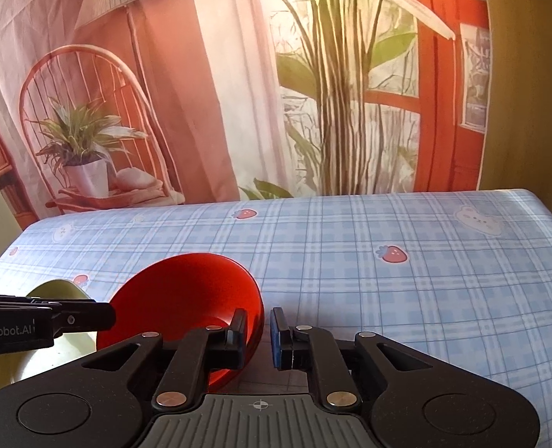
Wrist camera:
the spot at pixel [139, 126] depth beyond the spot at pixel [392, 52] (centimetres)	14.1
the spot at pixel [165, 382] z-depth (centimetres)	5.7
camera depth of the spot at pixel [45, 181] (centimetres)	59.4
